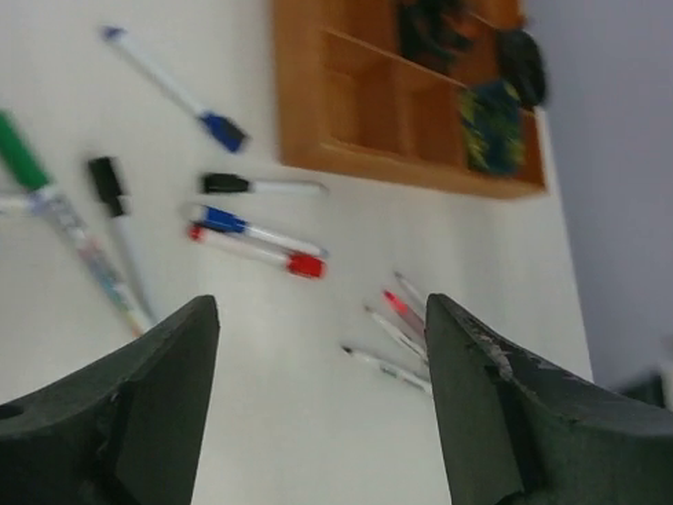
Distance of the spot at 76,185 from camera < 22 cm? Answer yes or no.
no
Tell me if the spot at 403,402 is nearer to the camera than 30 cm. Answer yes or no.
no
how far away is the spot at 408,381 from the spot at 522,486
In cm, please.
Somewhere around 38.0 cm.
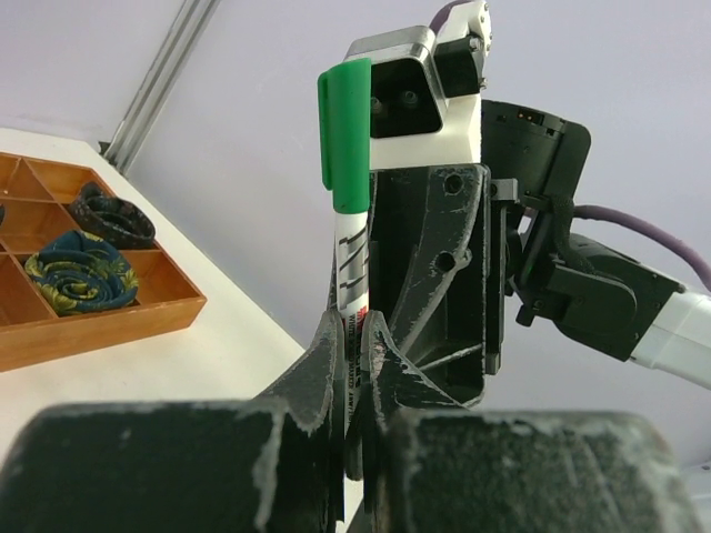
Distance of the spot at 44,36 from camera < 30 cm? Answer yes or no.
no
Tell me if the spot at 618,151 is nearer to the camera than 29 cm. Answer yes or no.
no
how far away is the spot at 594,26 from the spot at 691,154
In cm, please.
Somewhere around 20.2 cm.
